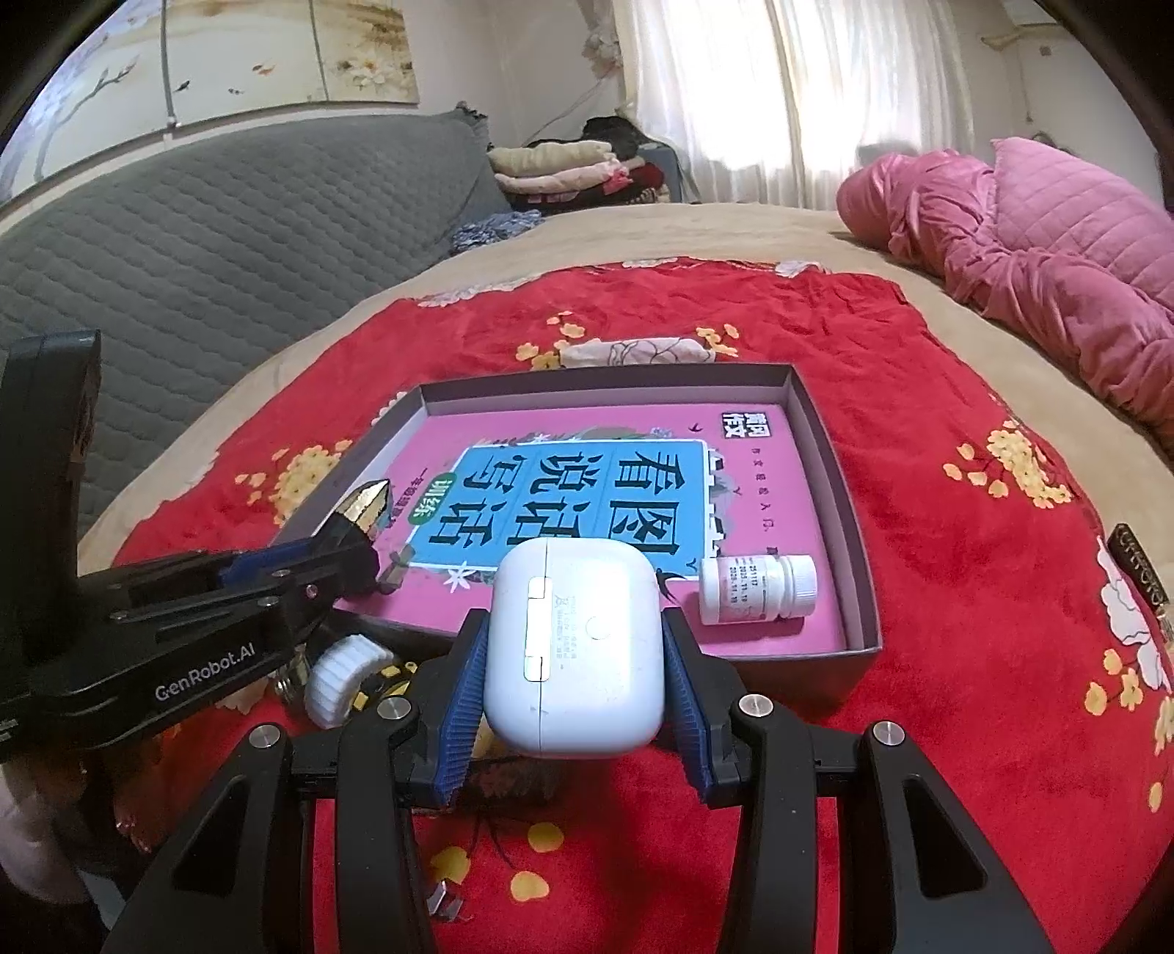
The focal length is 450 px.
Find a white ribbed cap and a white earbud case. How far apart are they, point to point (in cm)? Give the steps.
White ribbed cap: pixel (338, 679), depth ≈ 15.0 cm
White earbud case: pixel (577, 646), depth ≈ 9.8 cm
Offset in the image plane ≈ 10.0 cm
Depth offset = 15.0 − 9.8 = 5.2 cm
Straight-line distance = √(offset in the image plane² + depth offset²) = √(10.0² + 5.2²) = 11.3 cm
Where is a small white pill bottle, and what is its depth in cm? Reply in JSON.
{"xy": [756, 588], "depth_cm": 15.9}
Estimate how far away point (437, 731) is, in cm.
7.2
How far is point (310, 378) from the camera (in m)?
0.514
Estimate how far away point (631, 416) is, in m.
0.315
